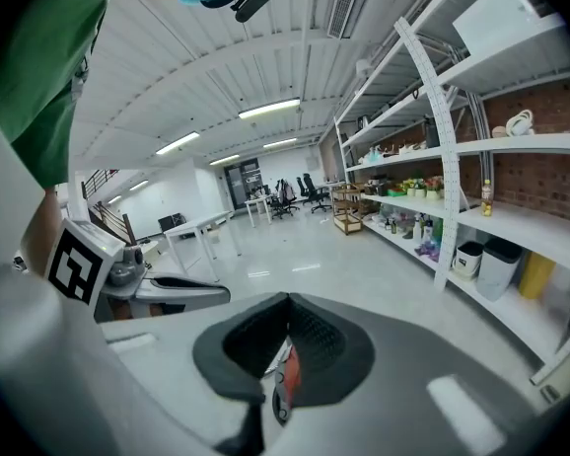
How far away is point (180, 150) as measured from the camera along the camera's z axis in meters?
3.658

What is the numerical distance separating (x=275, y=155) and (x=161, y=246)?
4.898m

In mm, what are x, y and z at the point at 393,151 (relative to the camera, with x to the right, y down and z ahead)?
(1265, -878, 1358)

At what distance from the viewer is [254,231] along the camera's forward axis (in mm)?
3642

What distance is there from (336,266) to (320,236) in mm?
937

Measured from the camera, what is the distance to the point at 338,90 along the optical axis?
7.903ft

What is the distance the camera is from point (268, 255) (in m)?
2.208

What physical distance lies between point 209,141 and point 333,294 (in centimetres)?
488.9

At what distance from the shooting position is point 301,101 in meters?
2.760

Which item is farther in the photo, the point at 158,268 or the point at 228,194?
the point at 228,194

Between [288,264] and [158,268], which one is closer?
[288,264]

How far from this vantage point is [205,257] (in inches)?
66.15

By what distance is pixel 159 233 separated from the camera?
16.887ft

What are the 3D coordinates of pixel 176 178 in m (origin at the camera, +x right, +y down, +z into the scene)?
(-3.987, -1.769, 4.567)

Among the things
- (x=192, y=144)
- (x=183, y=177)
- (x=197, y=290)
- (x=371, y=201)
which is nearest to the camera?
(x=197, y=290)

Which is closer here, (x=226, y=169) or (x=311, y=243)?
(x=311, y=243)

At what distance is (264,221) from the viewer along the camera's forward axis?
449.1cm

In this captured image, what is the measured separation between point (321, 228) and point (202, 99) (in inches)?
129.82

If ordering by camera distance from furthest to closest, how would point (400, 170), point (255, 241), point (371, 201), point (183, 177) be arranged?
1. point (183, 177)
2. point (255, 241)
3. point (371, 201)
4. point (400, 170)

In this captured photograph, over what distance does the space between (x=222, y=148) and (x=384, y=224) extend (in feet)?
17.454

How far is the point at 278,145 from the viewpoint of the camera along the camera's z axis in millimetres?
4687

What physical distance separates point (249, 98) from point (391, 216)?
3299mm

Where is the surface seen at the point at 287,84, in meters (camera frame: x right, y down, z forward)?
(0.028, -2.650, 2.068)
